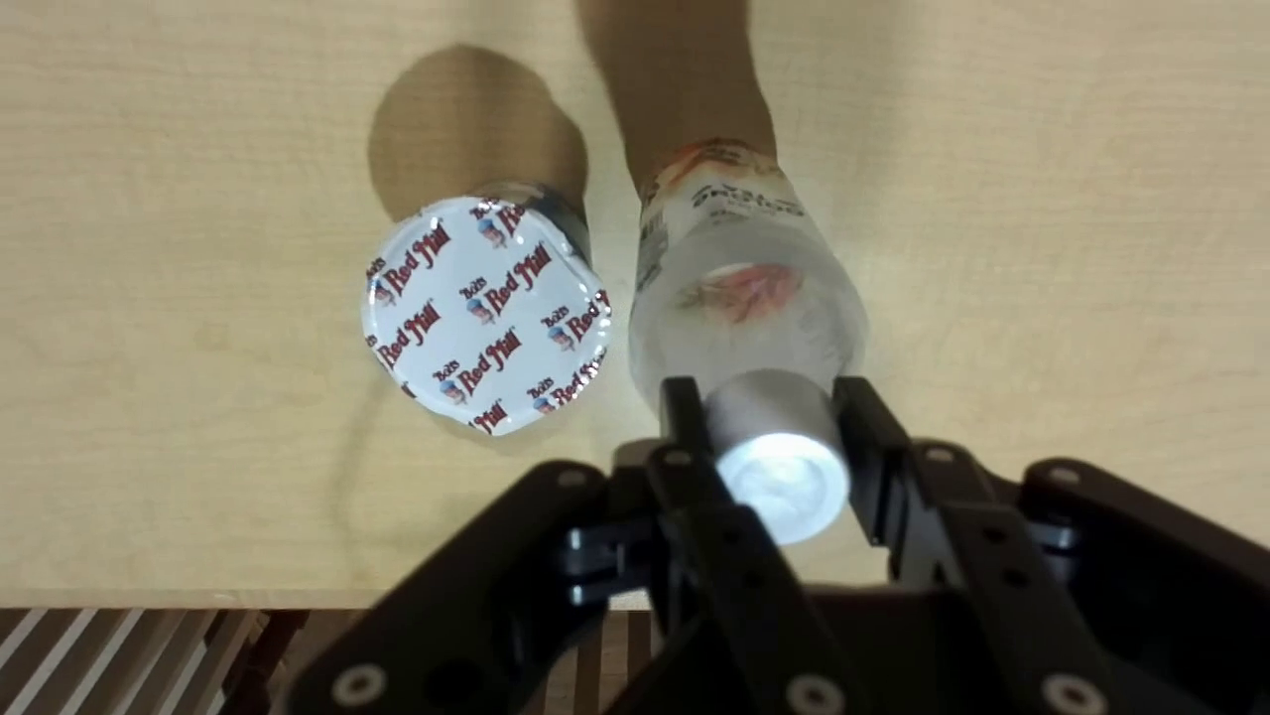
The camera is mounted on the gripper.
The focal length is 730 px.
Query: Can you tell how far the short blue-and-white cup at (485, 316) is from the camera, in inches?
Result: 11.2 in.
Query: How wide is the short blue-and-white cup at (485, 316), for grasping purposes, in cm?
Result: 9.5 cm.
